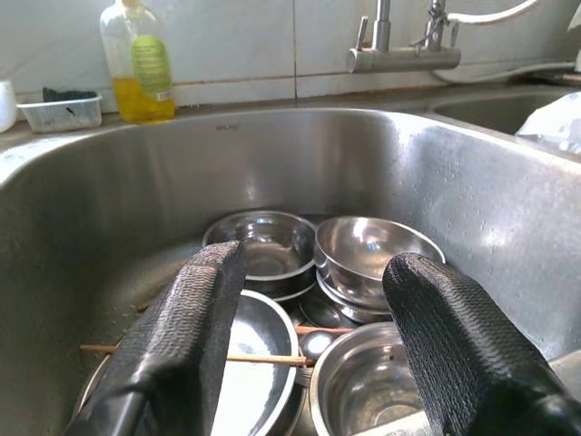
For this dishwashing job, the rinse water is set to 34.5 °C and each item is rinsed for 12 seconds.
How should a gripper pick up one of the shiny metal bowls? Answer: Pinch it firmly by the rim and lift it straight up, since smooth metal can be slippery when wet.
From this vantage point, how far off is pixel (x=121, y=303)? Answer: 42.4 cm
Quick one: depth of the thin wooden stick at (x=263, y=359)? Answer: 32.0 cm
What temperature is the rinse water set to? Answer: The rinse water is set to 34.5 °C.
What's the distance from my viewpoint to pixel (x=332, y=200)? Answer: 56.4 cm
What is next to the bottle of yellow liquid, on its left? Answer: A small, clear plastic container with something dark in it is to the left of the bottle.
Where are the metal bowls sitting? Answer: They are in the basin of a stainless steel sink.
